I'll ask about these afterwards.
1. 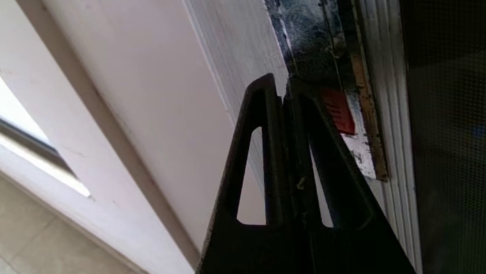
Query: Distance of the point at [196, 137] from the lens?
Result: It's roughly 75.4 centimeters from the lens.
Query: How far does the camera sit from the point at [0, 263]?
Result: That's 198.7 centimeters.
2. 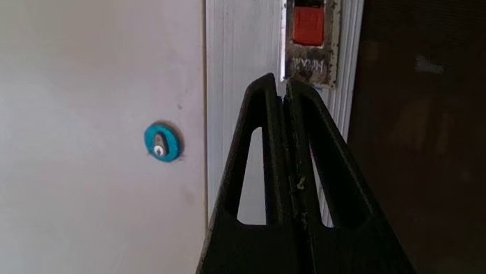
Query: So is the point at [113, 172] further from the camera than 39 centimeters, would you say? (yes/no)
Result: yes
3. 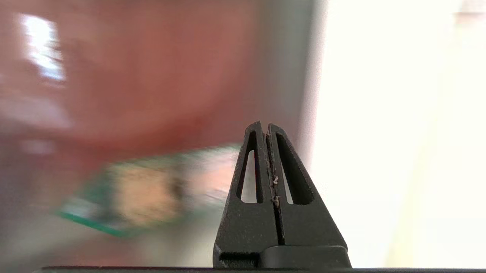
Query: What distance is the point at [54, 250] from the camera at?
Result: I'd estimate 33.2 centimeters.
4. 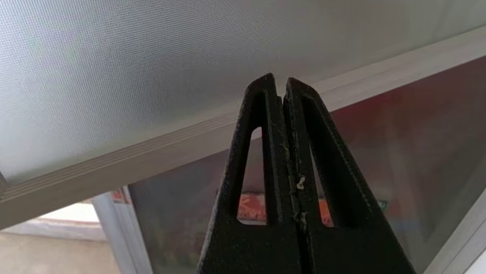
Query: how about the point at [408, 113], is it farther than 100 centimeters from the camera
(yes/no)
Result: no
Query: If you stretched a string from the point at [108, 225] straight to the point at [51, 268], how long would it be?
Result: It's about 51.9 centimeters.
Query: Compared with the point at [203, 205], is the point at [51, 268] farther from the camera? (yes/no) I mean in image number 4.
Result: yes
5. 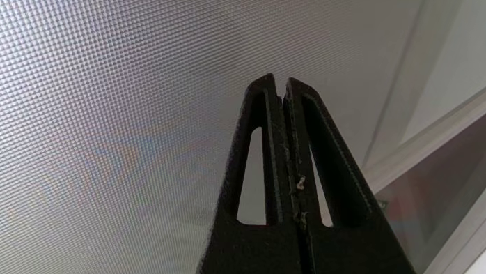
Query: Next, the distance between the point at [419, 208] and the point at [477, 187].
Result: They're about 9.3 centimeters apart.
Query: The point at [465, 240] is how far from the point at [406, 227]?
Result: 11.2 centimeters
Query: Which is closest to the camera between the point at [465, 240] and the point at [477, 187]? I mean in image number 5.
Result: The point at [477, 187].
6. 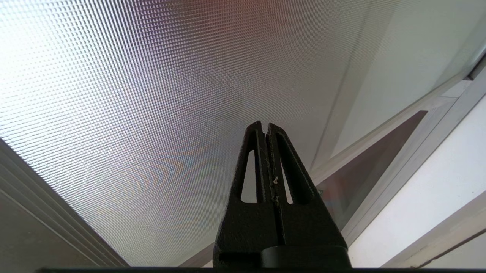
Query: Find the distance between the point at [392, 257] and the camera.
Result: I'd say 66.9 centimeters.
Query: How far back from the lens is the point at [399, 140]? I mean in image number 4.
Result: Roughly 59.4 centimeters from the viewpoint.
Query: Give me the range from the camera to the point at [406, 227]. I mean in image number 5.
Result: Approximately 75.9 centimeters.
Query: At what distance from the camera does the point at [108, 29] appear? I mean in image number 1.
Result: The point at [108, 29] sits about 68.1 centimeters away.
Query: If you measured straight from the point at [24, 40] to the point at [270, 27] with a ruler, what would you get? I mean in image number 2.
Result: It comes to 35.5 centimeters.
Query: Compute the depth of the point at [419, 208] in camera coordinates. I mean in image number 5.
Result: Estimated at 71.6 centimeters.
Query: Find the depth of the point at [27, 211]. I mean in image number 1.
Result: Close to 220.3 centimeters.
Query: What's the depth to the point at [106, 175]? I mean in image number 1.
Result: It's about 116.1 centimeters away.
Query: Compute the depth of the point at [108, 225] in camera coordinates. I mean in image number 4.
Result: Roughly 85.2 centimeters from the viewpoint.
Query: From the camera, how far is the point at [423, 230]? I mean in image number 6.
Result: It's about 55.6 centimeters away.
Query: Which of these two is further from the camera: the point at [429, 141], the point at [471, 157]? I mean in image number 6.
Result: The point at [429, 141] is further.
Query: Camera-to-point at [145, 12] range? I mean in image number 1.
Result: Estimated at 58.3 centimeters.
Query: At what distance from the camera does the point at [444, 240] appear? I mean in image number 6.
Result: It's roughly 52.5 centimeters from the lens.
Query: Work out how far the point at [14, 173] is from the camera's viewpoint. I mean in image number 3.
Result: I'd say 28.1 centimeters.
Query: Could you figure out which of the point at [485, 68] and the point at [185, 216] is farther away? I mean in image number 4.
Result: It would be the point at [185, 216].
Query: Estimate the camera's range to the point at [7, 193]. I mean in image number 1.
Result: 226.6 centimeters.
